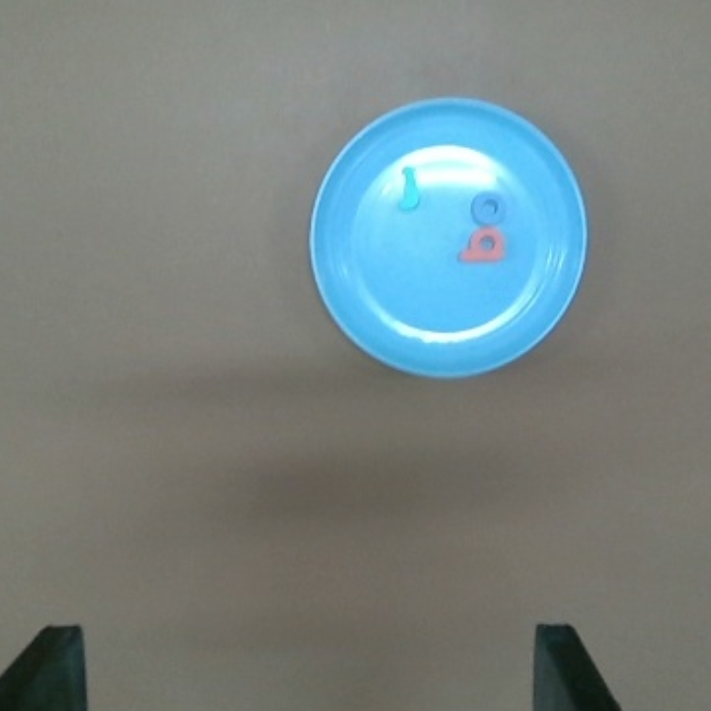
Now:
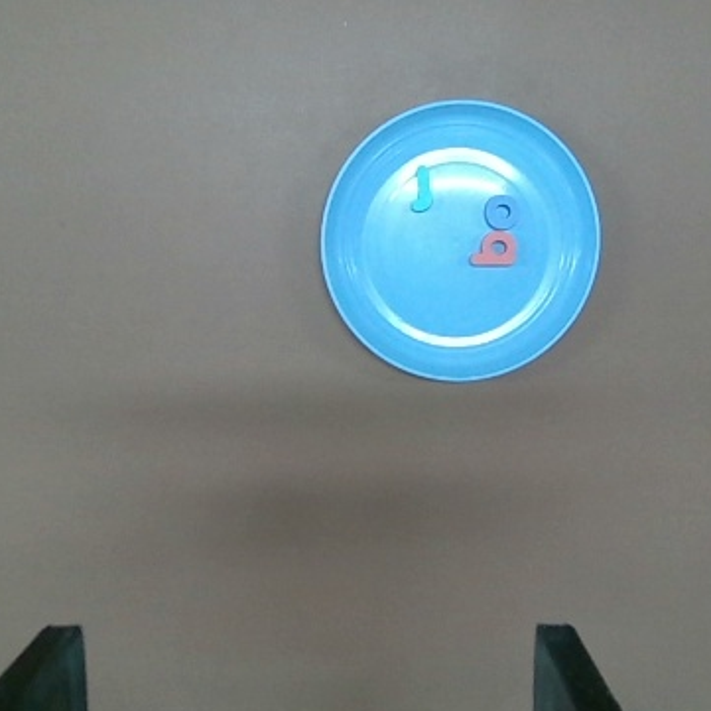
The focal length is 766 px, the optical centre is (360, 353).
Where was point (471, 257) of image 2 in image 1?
[460, 253]
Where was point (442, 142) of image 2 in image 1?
[428, 141]
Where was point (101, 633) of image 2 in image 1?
[102, 627]
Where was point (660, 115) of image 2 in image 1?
[646, 106]
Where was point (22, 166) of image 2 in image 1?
[16, 176]
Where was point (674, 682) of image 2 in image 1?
[671, 665]
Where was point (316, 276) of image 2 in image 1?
[307, 276]
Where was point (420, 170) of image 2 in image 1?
[407, 168]
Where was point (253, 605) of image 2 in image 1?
[255, 598]
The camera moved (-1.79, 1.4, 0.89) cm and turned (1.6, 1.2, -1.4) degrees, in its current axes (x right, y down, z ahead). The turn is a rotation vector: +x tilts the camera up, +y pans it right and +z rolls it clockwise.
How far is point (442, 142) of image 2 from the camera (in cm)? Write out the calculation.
Same point in image 1: (428, 141)
Lens distortion: small
Without the rotation = (428, 141) rotated by (-1.6, -1.2, 1.4) degrees = (416, 166)
Parallax in x = 416 − 442 = -26 px
Pixels from centre = 416 − 360 = 56 px
Depth = (focal length × move right − pixels from centre × move ahead) / parallax = (766 × (-1.79) − 56 × 0.89) / (-26) = (-1371.14 − 49.84) / (-26) = -1420.98 / (-26) = 54.7 cm
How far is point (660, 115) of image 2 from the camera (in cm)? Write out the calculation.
Same point in image 1: (646, 106)
Lens distortion: small
Without the rotation = (646, 106) rotated by (-1.6, -1.2, 1.4) degrees = (631, 138)
Parallax in x = 631 − 660 = -29 px
Pixels from centre = 631 − 360 = 271 px
Depth = (focal length × move right − pixels from centre × move ahead) / parallax = (766 × (-1.79) − 271 × 0.89) / (-29) = (-1371.14 − 241.19) / (-29) = -1612.33 / (-29) = 55.6 cm
